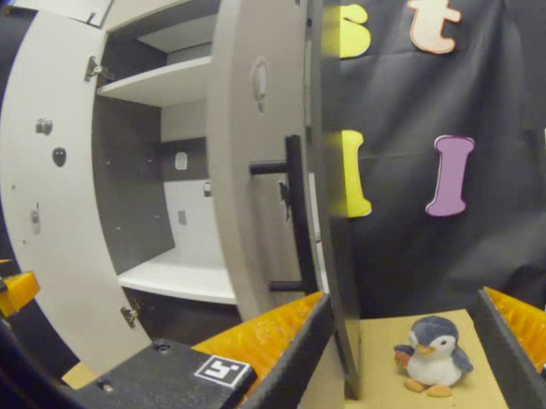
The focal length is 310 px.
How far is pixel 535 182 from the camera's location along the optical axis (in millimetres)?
727

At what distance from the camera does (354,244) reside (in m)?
0.952

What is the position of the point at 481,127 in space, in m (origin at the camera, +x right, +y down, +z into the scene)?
(0.661, -0.289, 0.769)

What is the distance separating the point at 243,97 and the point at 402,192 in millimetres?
819

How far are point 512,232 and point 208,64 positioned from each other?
106.8 cm

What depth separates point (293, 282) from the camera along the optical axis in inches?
8.33

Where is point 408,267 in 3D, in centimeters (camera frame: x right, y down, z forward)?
(44.3, 25.4, 92.6)

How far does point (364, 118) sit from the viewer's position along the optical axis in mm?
882

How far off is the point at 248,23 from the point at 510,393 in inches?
10.58

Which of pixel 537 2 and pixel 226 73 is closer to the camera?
pixel 226 73

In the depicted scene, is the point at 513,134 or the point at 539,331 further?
the point at 513,134

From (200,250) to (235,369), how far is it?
0.806 meters

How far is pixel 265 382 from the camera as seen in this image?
8.3 centimetres

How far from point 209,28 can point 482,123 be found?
2.967 feet

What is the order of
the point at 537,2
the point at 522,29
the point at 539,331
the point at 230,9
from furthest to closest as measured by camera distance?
the point at 522,29 → the point at 537,2 → the point at 230,9 → the point at 539,331

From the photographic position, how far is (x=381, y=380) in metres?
0.582

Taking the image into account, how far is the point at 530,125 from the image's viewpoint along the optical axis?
65.1cm

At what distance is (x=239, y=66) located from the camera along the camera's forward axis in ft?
0.584

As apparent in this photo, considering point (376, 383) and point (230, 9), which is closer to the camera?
point (230, 9)

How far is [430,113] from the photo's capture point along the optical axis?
0.812 m

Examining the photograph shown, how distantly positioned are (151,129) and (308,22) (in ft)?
1.873

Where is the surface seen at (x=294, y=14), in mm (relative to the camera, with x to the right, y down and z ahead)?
(0, -252, 294)

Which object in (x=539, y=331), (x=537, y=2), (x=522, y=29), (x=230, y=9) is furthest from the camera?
(x=522, y=29)
